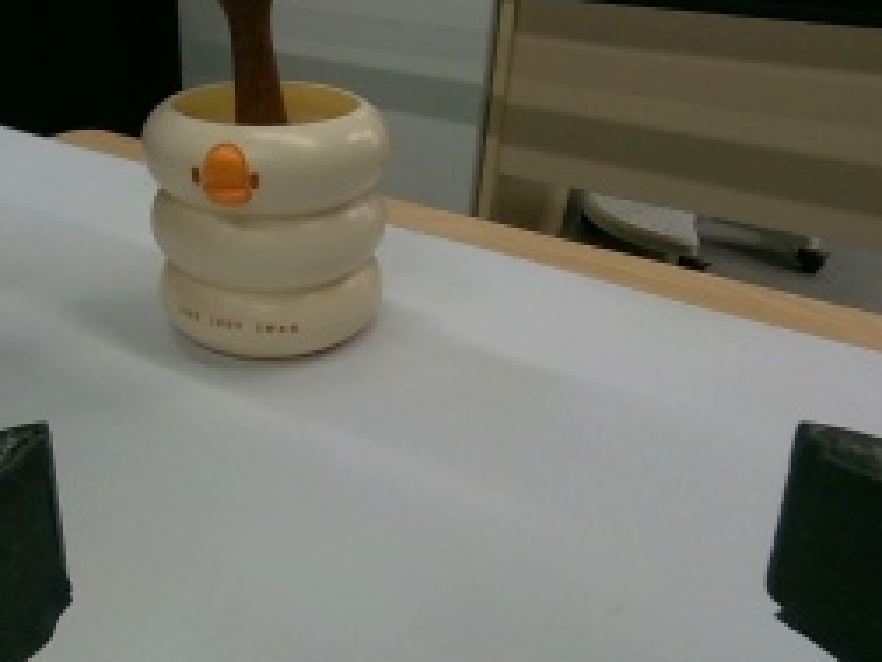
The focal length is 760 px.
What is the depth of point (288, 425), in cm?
29.8
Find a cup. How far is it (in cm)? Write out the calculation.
Location: (264, 222)
Endpoints: (152, 218), (383, 218)
Apparent size = 383 - 152 = 231 px
True size ≈ 9.7 cm
Distance = focal length · true size / apparent size = 760 · 9.7 / 231 = 31.9 cm
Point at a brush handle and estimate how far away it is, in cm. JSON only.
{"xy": [253, 43], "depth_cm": 30.2}
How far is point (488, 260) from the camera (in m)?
0.43
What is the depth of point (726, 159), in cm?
128.8
